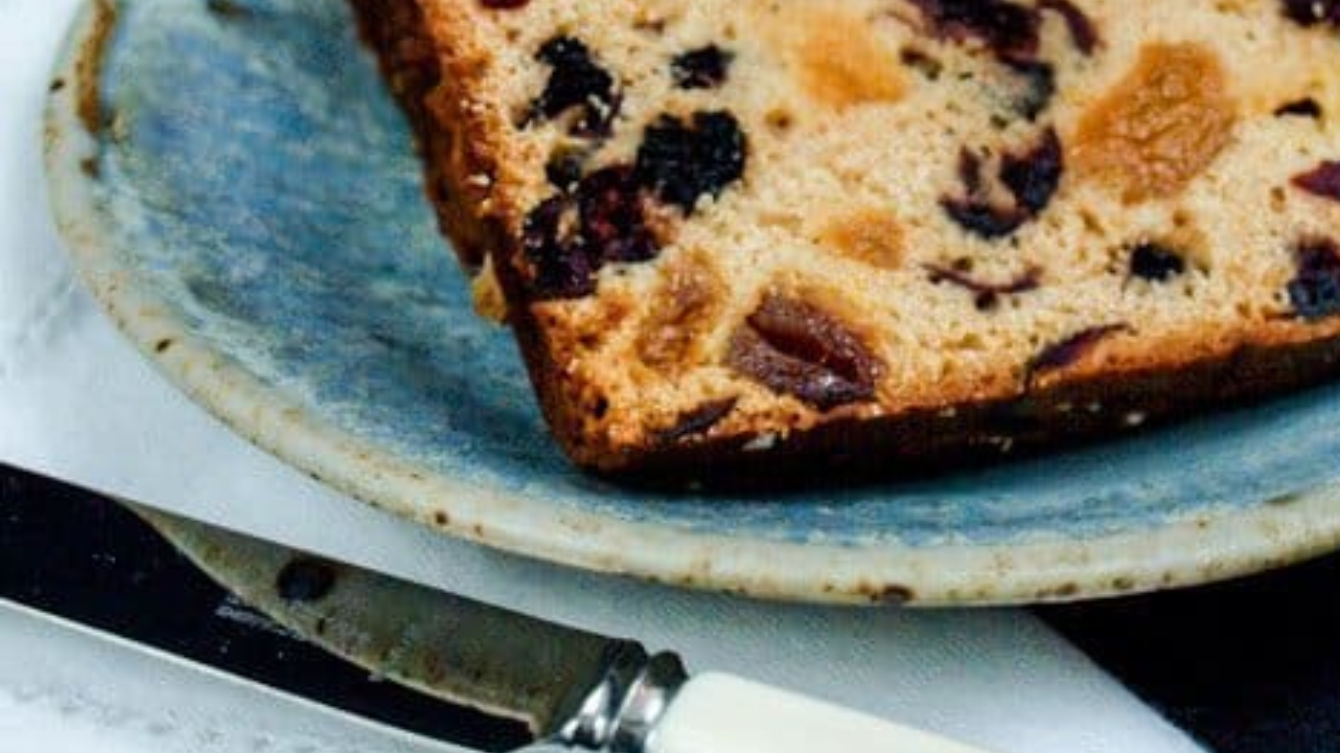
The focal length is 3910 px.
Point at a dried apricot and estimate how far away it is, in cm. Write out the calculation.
Pixel: (1154, 125)
Edge pixels: (1088, 179), (1217, 67)
Size in pixels = sqrt((1217 - 1088)^2 + (179 - 67)^2) = 171 px
Actual size: about 1.9 cm
Depth = focal length * actual size / size in pixels = 3910 * 1.9 / 171 = 43.4 cm
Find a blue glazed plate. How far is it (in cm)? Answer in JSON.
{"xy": [441, 406], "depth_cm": 39.9}
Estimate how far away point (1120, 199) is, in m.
0.415
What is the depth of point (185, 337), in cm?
39.2
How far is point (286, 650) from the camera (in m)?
0.383
